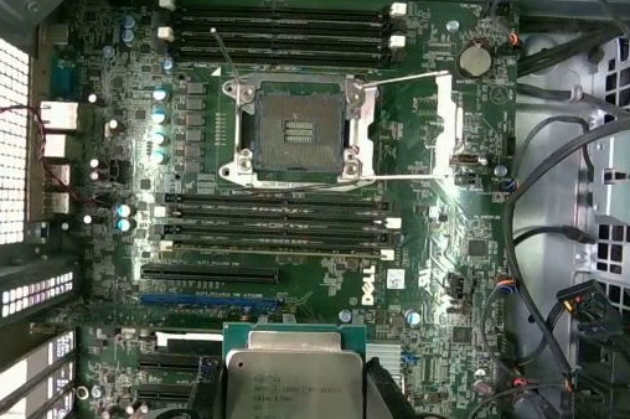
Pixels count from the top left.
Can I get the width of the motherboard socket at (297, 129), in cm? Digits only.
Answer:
8.8
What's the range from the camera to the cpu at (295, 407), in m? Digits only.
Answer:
0.152
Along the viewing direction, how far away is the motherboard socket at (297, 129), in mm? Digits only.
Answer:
324
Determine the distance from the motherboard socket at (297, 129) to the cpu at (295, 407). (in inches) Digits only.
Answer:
8.2
